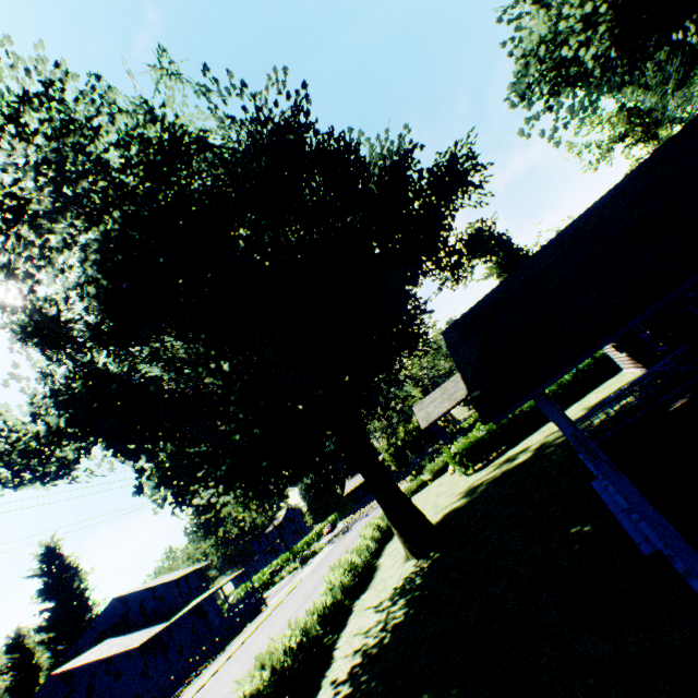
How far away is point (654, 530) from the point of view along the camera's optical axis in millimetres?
3938

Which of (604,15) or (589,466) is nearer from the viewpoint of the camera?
(589,466)

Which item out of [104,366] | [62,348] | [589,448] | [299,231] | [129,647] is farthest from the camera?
[129,647]

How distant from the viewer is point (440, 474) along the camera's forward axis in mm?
35469

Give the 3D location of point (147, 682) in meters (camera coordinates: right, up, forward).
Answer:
(-16.99, -28.13, 29.47)

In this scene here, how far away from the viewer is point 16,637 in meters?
52.7

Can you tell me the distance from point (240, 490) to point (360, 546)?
11.5 metres

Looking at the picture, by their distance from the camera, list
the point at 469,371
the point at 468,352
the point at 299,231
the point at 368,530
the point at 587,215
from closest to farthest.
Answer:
the point at 469,371 < the point at 468,352 < the point at 587,215 < the point at 299,231 < the point at 368,530

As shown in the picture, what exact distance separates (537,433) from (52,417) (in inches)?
952

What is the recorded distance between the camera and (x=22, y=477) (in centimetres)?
1093

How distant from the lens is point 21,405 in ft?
44.3

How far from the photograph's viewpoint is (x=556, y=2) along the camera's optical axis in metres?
14.8

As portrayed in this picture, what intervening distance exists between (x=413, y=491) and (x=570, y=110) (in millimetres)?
32477

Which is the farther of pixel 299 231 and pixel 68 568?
pixel 68 568

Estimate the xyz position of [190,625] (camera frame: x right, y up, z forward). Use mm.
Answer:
(-17733, -30895, 39000)

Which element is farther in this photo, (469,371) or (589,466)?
(589,466)

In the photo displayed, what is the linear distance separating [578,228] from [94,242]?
1200 cm

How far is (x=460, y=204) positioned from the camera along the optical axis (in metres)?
20.0

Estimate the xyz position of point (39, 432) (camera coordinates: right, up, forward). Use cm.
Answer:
(-997, -269, 1126)

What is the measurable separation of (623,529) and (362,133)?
19029 millimetres

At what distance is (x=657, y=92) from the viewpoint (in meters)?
19.5

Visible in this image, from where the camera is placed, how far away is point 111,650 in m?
29.8

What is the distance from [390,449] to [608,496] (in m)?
41.0
